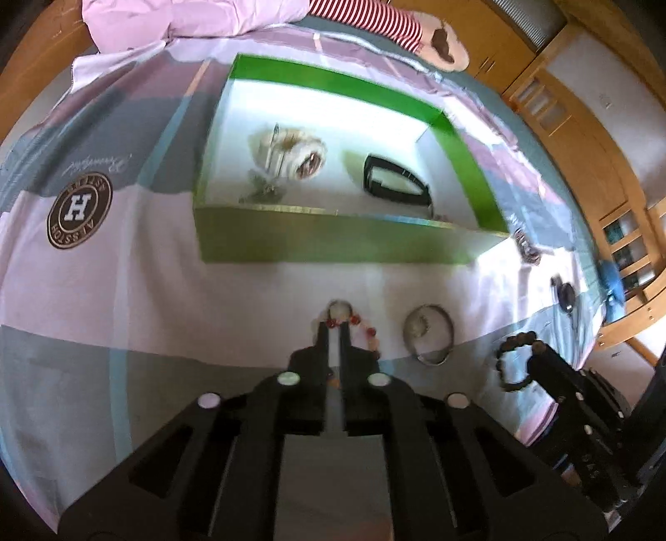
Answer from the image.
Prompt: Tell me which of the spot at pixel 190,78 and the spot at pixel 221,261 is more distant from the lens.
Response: The spot at pixel 190,78.

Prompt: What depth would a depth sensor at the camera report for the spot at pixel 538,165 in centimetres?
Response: Roughly 69.2 cm.

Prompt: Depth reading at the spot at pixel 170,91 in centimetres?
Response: Roughly 22.1 cm.

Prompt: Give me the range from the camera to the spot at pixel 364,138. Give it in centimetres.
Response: Roughly 29.8 cm.

